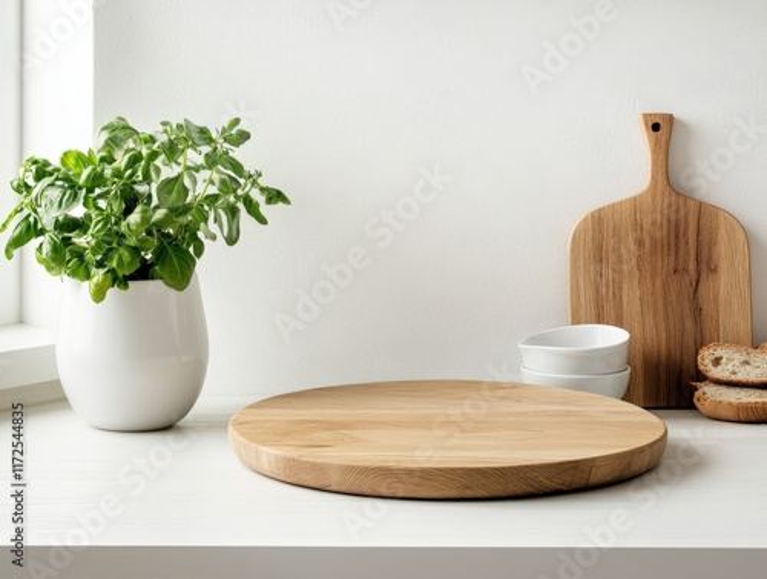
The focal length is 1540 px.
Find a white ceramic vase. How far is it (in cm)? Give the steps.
Pixel: (132, 354)
Opposite edges: (59, 369), (206, 340)
Size in the image = √((206 − 59)² + (369 − 340)²) = 150 px
Physical size ≈ 14.3 cm
Depth = focal length × physical size ÷ size in the image = 1540 × 14.3 ÷ 150 = 146.8 cm
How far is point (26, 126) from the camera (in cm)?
169.2
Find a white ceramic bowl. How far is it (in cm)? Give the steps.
Pixel: (577, 349)
Opposite edges: (522, 352), (628, 347)
Size in the image = √((628 − 522)² + (352 − 347)²) = 106 px
Physical size ≈ 10.7 cm
Depth = focal length × physical size ÷ size in the image = 1540 × 10.7 ÷ 106 = 155.5 cm
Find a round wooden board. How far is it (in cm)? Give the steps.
Pixel: (447, 440)
Opposite edges: (229, 436), (664, 440)
Size in the image = √((664 − 229)² + (440 − 436)²) = 435 px
Physical size ≈ 38.3 cm
Depth = focal length × physical size ÷ size in the image = 1540 × 38.3 ÷ 435 = 135.6 cm
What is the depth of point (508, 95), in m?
1.650
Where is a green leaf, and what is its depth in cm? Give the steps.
Pixel: (175, 266)
Opposite edges: (166, 244), (184, 287)
Size in the image = √((184 − 166)² + (287 − 244)²) = 47 px
Physical size ≈ 4.4 cm
Depth = focal length × physical size ÷ size in the image = 1540 × 4.4 ÷ 47 = 144.2 cm
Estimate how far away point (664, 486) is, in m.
1.333
